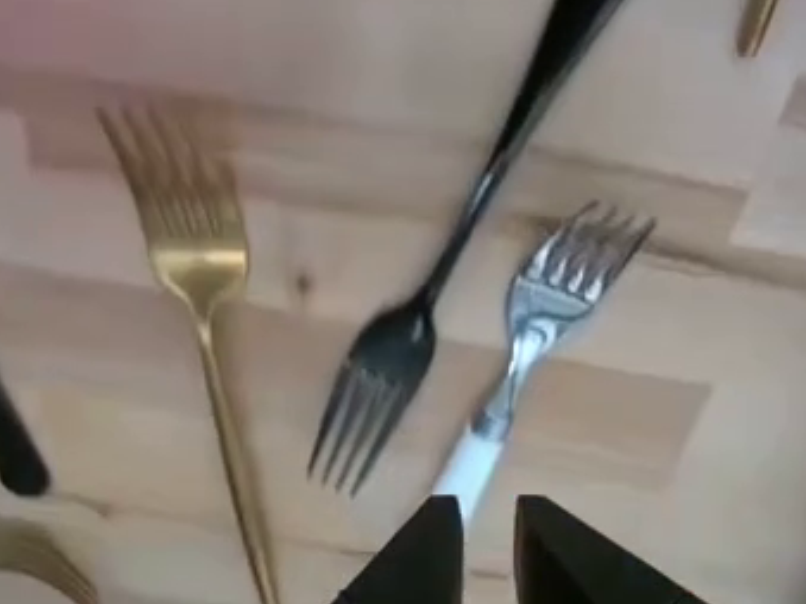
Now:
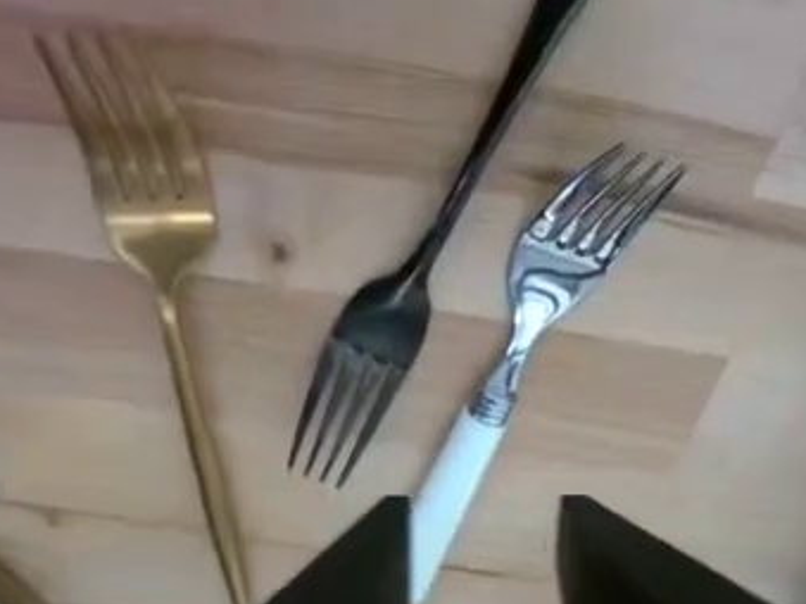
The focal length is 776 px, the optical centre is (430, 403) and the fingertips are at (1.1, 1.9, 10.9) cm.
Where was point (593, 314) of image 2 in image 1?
[584, 344]
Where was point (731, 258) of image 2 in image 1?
[714, 296]
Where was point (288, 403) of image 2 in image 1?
[309, 416]
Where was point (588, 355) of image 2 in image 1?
[581, 381]
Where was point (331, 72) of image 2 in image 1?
[349, 133]
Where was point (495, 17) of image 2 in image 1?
[492, 87]
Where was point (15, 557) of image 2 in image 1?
[68, 544]
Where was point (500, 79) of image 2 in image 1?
[497, 137]
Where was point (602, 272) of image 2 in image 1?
[591, 309]
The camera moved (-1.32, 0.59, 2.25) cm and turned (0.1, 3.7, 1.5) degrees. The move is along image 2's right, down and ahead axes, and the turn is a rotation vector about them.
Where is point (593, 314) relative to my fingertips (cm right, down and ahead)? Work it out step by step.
Match in image 1: (584, 344)
Lens distortion: small
Without the rotation = (584, 344) rotated by (-0.1, -3.7, -1.5) degrees = (531, 343)
Parallax in x = 531 - 593 = -62 px
Pixels from centre = 531 - 430 = 101 px
Depth = (focal length * move right - pixels from centre * move ahead) / parallax = (776 * (-1.32) - 101 * 2.25) / (-62) = (-1024.32 - 227.25) / (-62) = -1251.57 / (-62) = 20.2 cm
Right of the camera = (x - centre x) * depth / focal length = (593 - 430) * 20.2 / 776 = 4.2 cm
Down from the camera = (y - centre y) * depth / focal length = (314 - 403) * 20.2 / 776 = -2.3 cm
From the fingertips = (right, down, depth) - fingertips = (4.2, -2.3, 20.2) - (1.1, 1.9, 10.9) = (3.1, -4.2, 9.3) cm
Between the fingers? no
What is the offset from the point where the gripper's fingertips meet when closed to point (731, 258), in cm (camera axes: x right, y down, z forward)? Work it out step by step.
Match in image 1: (714, 296)
Lens distortion: small
Without the rotation = (714, 296) rotated by (-0.1, -3.7, -1.5) degrees = (656, 293)
Parallax in x = 656 - 731 = -75 px
Pixels from centre = 656 - 430 = 226 px
Depth = (focal length * move right - pixels from centre * move ahead) / parallax = (776 * (-1.32) - 226 * 2.25) / (-75) = (-1024.32 - 508.5) / (-75) = -1532.82 / (-75) = 20.4 cm
Right of the camera = (x - centre x) * depth / focal length = (731 - 430) * 20.4 / 776 = 7.9 cm
Down from the camera = (y - centre y) * depth / focal length = (258 - 403) * 20.4 / 776 = -3.8 cm
From the fingertips = (right, down, depth) - fingertips = (7.9, -3.8, 20.4) - (1.1, 1.9, 10.9) = (6.8, -5.7, 9.5) cm
Between the fingers? no
